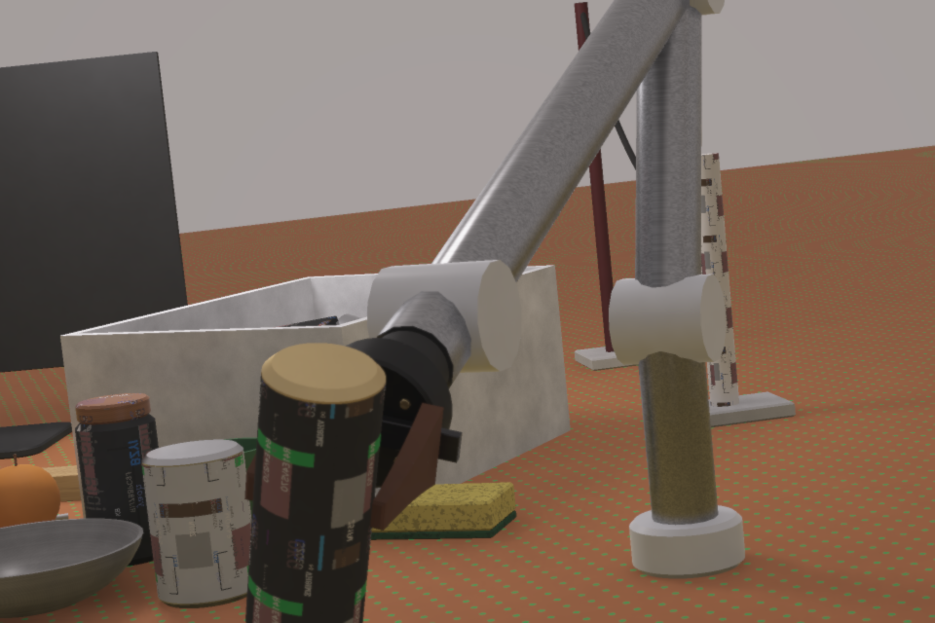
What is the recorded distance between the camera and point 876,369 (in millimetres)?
2000

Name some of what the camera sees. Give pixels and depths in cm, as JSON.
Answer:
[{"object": "jar", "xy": [116, 460], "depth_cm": 141.4}, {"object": "can", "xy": [199, 522], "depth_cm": 127.2}]

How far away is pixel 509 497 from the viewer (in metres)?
1.448

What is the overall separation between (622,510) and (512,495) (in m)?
0.090

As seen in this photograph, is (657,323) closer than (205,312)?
Yes

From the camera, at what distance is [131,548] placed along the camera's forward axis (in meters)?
1.321

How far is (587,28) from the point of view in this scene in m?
2.172

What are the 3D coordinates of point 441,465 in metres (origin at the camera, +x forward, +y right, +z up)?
(1.588, -0.023, -0.137)

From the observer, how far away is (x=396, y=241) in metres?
4.678

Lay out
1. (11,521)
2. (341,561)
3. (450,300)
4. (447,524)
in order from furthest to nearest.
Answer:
1. (11,521)
2. (447,524)
3. (450,300)
4. (341,561)

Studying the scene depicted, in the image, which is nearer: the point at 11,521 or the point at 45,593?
the point at 45,593

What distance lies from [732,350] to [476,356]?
2.845 ft

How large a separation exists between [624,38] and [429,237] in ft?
11.707

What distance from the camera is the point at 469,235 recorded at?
3.303ft

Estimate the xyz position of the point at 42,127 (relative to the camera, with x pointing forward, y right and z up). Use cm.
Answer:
(201.4, -48.0, 20.8)

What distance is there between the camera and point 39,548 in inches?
55.76

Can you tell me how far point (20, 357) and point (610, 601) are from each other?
1054mm

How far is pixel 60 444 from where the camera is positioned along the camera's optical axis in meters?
2.043
